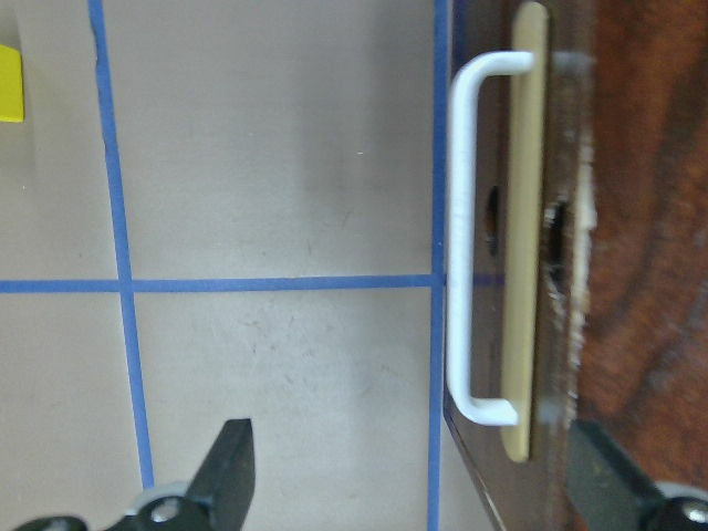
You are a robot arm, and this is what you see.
Question: Can you tell how far pixel 662,181 is from the camera? Report lengths in m.
Answer: Roughly 0.202 metres.

Question: Determine the distance from pixel 325,279 to pixel 207,314. Report lengths in m.
Answer: Roughly 0.096 metres.

Question: What is the direct line distance between pixel 116,158 and pixel 662,181? Report lengths in m.
Answer: Roughly 0.344 metres.

Question: camera to pixel 207,314 distance pls
Report lengths in m.
Answer: Roughly 0.399 metres.

Question: the depth at pixel 303,191? Report lengths in m.
Answer: Roughly 0.384 metres.

Question: Please report the distance between the lens and pixel 56,426. Report lengths in m.
Answer: Roughly 0.411 metres.

